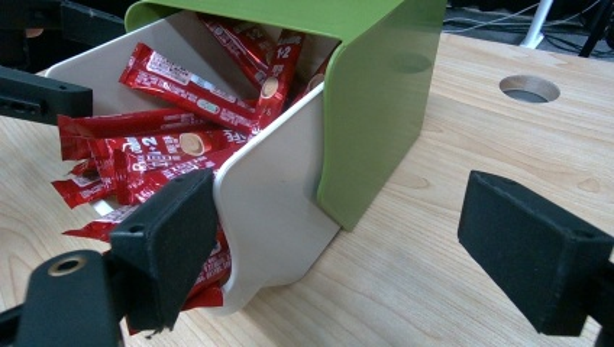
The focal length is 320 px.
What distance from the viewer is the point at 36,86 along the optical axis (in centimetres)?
14.5

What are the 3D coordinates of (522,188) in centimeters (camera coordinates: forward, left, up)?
(8.1, -5.6, -0.4)

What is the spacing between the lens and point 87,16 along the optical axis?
0.217m

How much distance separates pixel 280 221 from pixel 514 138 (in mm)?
225

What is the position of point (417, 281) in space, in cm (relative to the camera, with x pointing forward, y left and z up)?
(18.1, -6.4, -6.3)

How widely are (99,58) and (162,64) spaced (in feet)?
0.103

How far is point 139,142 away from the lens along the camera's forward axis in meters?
0.168

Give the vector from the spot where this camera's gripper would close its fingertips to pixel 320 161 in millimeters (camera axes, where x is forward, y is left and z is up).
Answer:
(28, 2, 12)

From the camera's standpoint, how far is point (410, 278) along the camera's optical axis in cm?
18.3

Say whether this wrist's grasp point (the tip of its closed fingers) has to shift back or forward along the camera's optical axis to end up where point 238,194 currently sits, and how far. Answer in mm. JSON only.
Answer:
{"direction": "back", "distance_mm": 19}

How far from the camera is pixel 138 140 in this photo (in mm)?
168

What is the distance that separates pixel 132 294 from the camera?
0.064 metres

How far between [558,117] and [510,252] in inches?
10.18

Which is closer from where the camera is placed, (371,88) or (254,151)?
(254,151)

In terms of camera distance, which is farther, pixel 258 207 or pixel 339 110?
pixel 339 110

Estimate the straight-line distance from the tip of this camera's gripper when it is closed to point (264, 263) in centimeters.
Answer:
4.8

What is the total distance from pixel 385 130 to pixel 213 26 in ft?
0.394

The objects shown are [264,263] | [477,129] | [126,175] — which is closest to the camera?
[264,263]

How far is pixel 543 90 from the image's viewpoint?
309mm

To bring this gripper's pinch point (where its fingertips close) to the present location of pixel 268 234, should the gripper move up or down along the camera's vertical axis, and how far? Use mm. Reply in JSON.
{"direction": "down", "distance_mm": 18}

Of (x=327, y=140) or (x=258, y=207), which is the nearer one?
(x=258, y=207)

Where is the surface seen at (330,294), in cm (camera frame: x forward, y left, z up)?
(18.1, -1.4, -7.0)

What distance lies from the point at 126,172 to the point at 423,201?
0.605 ft

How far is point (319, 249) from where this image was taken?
0.188 metres

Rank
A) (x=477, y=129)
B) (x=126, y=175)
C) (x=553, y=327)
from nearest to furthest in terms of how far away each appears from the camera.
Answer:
(x=553, y=327) → (x=126, y=175) → (x=477, y=129)

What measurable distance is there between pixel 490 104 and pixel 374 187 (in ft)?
0.534

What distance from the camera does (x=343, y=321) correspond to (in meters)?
0.170
